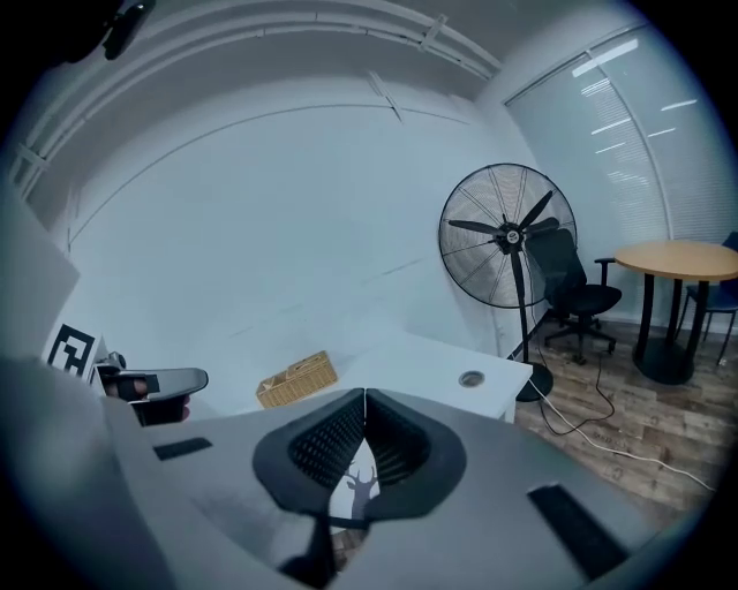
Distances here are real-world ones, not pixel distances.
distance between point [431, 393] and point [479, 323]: 84 cm
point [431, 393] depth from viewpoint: 39 cm
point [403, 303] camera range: 83 cm
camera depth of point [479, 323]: 102 cm
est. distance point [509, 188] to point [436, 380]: 97 cm
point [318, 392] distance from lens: 56 cm
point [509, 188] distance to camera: 65 cm
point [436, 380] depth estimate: 42 cm
